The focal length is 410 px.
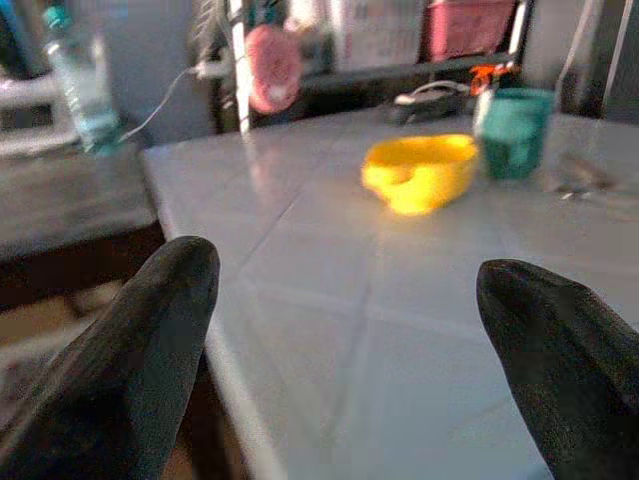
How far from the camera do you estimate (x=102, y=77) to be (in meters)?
0.698

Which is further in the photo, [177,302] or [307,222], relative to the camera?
[307,222]

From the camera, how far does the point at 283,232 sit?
16.09 inches

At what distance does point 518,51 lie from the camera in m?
1.055

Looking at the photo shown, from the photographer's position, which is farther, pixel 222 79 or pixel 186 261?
pixel 222 79

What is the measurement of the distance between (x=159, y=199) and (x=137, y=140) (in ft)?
1.200

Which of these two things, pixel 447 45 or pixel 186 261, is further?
pixel 447 45

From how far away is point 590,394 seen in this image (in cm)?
6.3

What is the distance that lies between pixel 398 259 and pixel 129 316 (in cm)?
29.5

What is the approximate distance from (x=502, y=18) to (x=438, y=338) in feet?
3.314

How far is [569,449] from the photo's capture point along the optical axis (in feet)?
0.223

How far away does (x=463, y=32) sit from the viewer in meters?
0.951

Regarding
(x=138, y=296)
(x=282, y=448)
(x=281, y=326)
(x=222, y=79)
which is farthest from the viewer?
(x=222, y=79)

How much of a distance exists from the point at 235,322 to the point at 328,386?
0.297 ft

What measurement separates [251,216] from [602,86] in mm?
943

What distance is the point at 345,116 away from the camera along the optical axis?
861 millimetres

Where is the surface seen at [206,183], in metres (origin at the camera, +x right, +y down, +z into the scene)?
(-0.160, -0.075, 0.559)

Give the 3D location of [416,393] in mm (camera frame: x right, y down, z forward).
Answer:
(51, 85, 222)

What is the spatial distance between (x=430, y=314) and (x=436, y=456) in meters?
0.106

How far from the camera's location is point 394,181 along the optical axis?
0.363 metres

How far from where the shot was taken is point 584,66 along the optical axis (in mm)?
953

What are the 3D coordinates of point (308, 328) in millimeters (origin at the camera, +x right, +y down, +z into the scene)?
(-10, 61, 277)

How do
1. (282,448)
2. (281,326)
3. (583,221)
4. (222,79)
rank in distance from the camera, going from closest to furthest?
(282,448)
(281,326)
(583,221)
(222,79)
